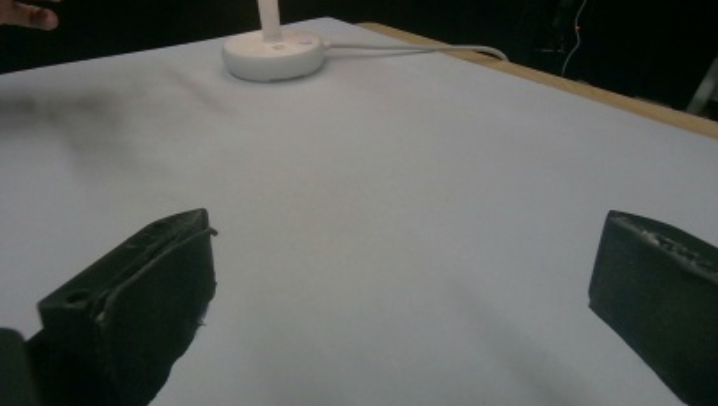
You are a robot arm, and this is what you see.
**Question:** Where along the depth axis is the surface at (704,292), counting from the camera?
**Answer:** 2.4 inches

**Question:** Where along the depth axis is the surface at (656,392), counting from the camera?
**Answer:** 6.2 inches

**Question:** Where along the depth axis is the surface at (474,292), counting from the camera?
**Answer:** 7.8 inches

